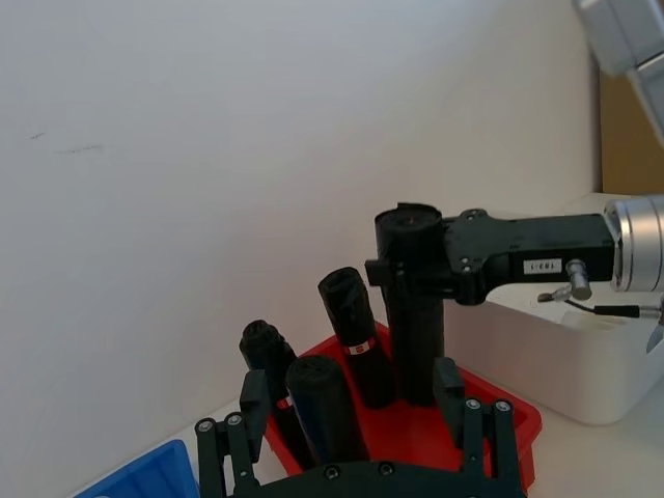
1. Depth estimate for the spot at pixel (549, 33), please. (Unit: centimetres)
Close to 69.8 centimetres.
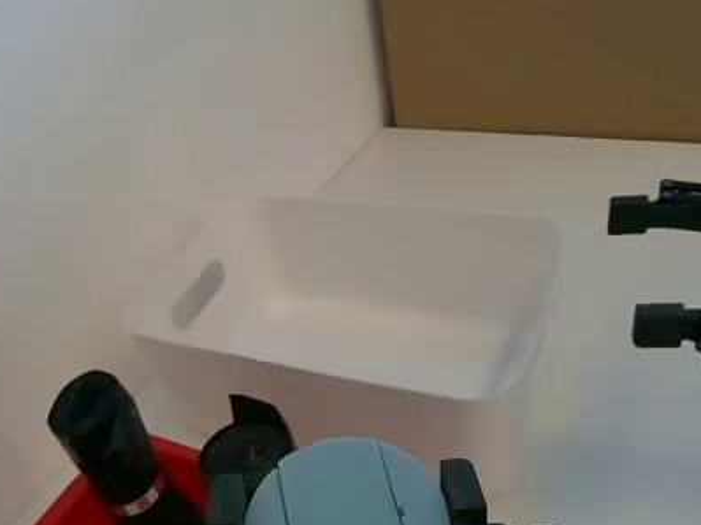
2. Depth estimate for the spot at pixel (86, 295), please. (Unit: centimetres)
Close to 55.2 centimetres.
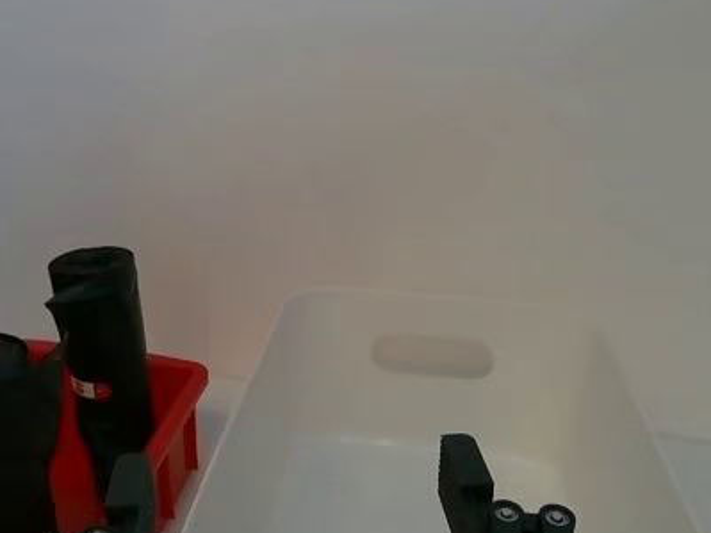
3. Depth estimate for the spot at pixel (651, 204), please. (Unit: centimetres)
Close to 46.7 centimetres.
